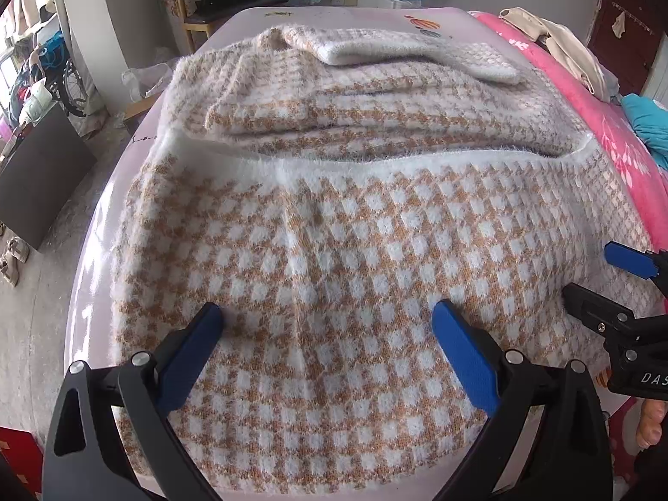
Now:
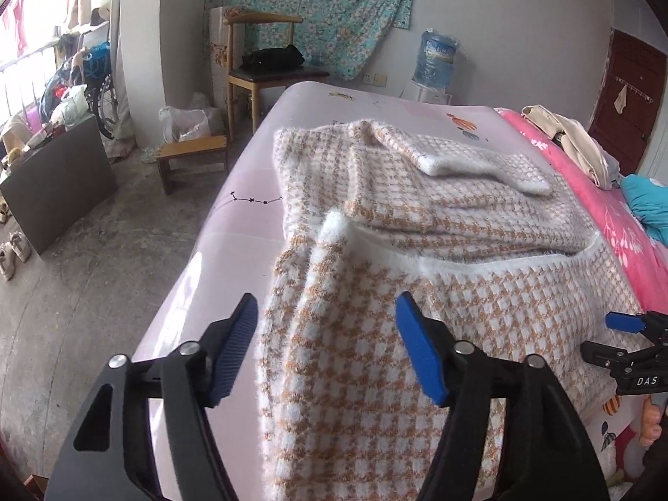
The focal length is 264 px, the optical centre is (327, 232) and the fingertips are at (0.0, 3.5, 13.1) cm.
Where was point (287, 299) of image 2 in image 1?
[129, 232]
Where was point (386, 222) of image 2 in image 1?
[247, 126]
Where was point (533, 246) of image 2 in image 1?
[487, 139]
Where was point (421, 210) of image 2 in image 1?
[291, 101]
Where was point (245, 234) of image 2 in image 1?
[133, 174]
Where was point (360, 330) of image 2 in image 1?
[194, 260]
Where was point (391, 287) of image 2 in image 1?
[237, 203]
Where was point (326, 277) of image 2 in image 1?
[148, 203]
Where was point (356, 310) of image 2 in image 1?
[192, 236]
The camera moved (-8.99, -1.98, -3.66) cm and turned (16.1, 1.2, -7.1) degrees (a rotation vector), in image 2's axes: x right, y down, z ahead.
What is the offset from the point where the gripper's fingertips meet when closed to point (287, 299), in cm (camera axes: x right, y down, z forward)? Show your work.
Match in image 1: (129, 232)
Lens distortion: too large to triangulate
Estimated depth ~ 14.6 cm
Right of the camera = (x - centre x) * depth / focal length = (287 - 327) * 14.6 / 264 = -2.2 cm
Down from the camera = (y - centre y) * depth / focal length = (299 - 232) * 14.6 / 264 = 3.7 cm
Offset = (right, down, depth) - fingertips = (-2.2, 3.7, 14.6) - (0.0, 3.5, 13.1) = (-2.2, 0.2, 1.5) cm
Between the fingers? maybe
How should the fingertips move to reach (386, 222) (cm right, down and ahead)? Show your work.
Match in image 1: (247, 126)
Lens distortion: small
Corrected for the turn = (247, 126) rotated by (-16.1, -1.2, 7.1) degrees = (255, 196)
Disparity in x = 255 - 386 = -131 px
Pixels from centre = 255 - 327 = -72 px
Depth = (focal length * move right - pixels from centre * move ahead) / disparity = (264 * (-8.99) - (-72) * (-3.66)) / (-131) = (-2373.36 - 263.52) / (-131) = -2636.88 / (-131) = 20.1 cm
Right of the camera = (x - centre x) * depth / focal length = (386 - 327) * 20.1 / 264 = 4.5 cm
Down from the camera = (y - centre y) * depth / focal length = (222 - 232) * 20.1 / 264 = -0.8 cm
Offset = (right, down, depth) - fingertips = (4.5, -0.8, 20.1) - (0.0, 3.5, 13.1) = (4.5, -4.3, 7.0) cm
Between the fingers? no
